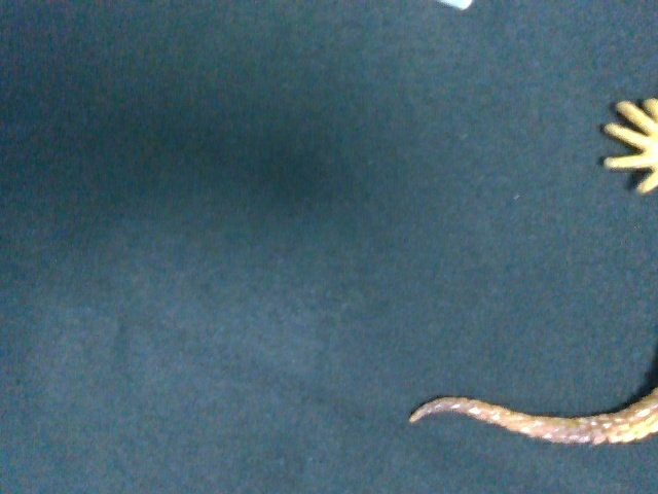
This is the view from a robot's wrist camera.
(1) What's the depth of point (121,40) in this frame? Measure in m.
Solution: 0.200 m
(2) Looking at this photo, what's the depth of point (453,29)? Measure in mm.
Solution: 198 mm
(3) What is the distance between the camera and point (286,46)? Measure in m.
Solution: 0.199 m
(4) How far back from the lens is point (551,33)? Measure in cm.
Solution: 19.8 cm
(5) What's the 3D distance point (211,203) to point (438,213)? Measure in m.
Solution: 0.073 m
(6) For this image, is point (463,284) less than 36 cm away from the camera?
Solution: yep
